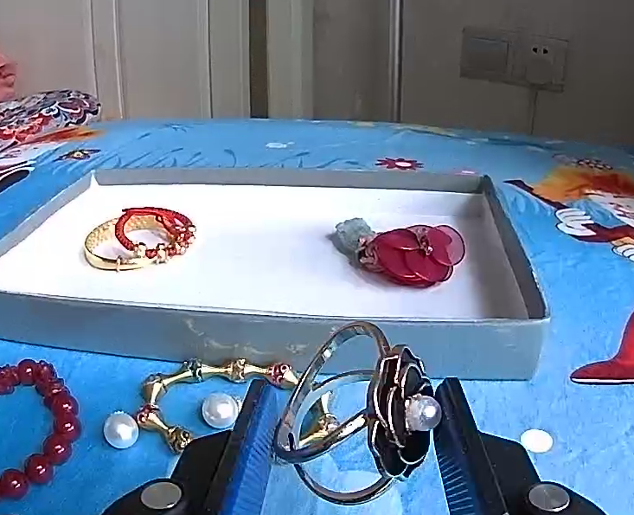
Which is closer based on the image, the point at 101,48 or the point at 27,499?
the point at 27,499

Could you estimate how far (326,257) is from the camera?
31.6 centimetres

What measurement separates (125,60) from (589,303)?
3.499 ft

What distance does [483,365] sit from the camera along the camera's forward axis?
0.708 ft

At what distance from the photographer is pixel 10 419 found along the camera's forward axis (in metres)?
0.20

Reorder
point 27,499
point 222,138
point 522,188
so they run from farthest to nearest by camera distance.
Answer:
point 222,138 > point 522,188 > point 27,499

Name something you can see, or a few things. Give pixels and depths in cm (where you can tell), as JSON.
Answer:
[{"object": "silver ring", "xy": [351, 430]}, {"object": "red bracelet", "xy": [1, 430]}, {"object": "tray", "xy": [256, 318], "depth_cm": 21.5}]

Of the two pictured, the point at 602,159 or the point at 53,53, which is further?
the point at 53,53

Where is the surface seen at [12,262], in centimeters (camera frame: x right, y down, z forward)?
(-18.8, 0.3, 29.1)

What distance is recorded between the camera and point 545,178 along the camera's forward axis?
17.64 inches

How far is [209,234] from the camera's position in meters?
0.34

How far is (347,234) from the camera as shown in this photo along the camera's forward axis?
0.32m

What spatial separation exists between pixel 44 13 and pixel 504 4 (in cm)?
104.3

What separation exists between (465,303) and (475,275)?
2.9 cm

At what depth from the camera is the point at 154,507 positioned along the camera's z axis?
0.234 feet

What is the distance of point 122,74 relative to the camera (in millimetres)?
1071

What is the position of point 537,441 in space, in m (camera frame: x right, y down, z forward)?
(0.085, 0.072, 0.187)

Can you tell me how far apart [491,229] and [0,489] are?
0.980 feet
